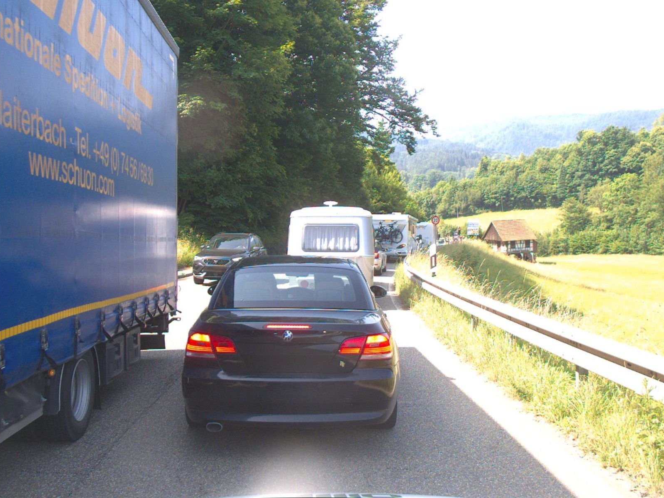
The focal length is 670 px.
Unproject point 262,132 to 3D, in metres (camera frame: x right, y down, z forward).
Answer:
(-4.01, -6.39, 38.53)

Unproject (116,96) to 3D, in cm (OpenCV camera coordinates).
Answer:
(-191, -129, 589)

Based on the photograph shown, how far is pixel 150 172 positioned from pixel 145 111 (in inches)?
24.2

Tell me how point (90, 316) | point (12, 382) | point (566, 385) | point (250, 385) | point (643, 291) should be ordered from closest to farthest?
point (12, 382)
point (250, 385)
point (90, 316)
point (566, 385)
point (643, 291)

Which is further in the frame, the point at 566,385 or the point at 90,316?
the point at 566,385

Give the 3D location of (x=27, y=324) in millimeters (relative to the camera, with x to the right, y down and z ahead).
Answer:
(-1795, 422, 3902)

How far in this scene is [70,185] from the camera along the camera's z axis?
468 centimetres

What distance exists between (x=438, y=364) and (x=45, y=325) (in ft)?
17.1

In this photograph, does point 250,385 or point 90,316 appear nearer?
point 250,385

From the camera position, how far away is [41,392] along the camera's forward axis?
173 inches

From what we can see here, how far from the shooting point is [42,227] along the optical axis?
4.20 metres

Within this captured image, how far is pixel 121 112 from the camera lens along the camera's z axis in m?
5.98

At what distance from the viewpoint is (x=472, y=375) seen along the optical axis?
7.74 meters

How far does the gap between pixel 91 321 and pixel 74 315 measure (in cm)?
30

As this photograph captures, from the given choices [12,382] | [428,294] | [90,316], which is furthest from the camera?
[428,294]

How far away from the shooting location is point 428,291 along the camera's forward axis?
15142mm

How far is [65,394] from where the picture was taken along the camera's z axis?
4.88 meters

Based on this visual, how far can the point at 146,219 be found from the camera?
7022 mm

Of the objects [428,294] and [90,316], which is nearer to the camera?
[90,316]

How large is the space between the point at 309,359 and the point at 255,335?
1.34ft

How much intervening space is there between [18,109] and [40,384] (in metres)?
1.67

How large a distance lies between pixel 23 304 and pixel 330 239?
36.2ft

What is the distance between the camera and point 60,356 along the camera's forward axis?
179 inches
